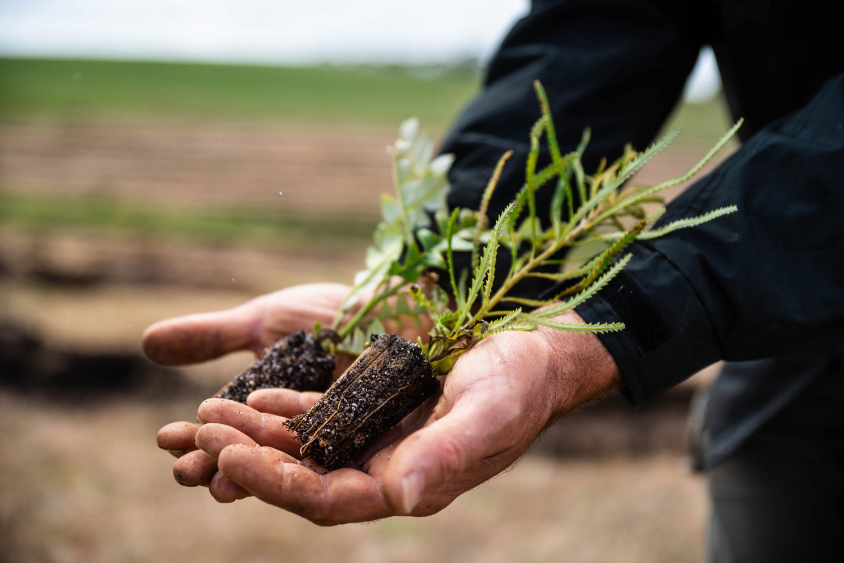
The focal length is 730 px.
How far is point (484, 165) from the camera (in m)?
0.37
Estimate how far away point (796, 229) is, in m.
0.28
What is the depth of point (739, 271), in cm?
28.5
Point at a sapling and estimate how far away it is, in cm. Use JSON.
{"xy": [482, 281], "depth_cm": 30.8}
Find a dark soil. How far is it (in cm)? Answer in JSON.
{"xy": [366, 402], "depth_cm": 28.9}
